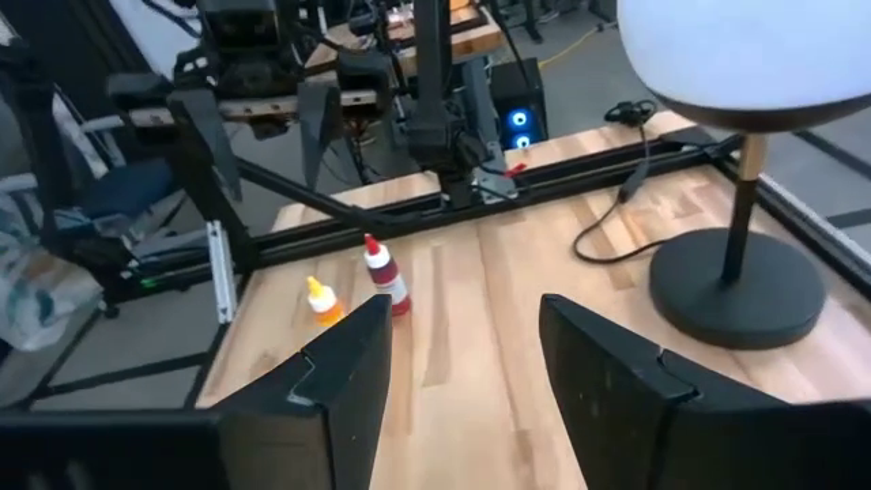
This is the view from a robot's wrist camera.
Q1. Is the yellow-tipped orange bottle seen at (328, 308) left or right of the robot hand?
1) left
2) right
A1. 1

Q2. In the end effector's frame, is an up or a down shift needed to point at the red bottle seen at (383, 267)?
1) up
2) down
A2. 2

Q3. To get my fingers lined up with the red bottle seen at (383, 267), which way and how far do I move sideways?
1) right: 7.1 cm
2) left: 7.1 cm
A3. 2

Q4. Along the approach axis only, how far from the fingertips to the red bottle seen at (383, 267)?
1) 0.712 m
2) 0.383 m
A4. 2

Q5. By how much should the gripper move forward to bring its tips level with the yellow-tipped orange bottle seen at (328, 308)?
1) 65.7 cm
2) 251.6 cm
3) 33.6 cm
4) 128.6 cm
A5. 3

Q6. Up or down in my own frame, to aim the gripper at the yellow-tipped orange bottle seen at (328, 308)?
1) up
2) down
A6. 2

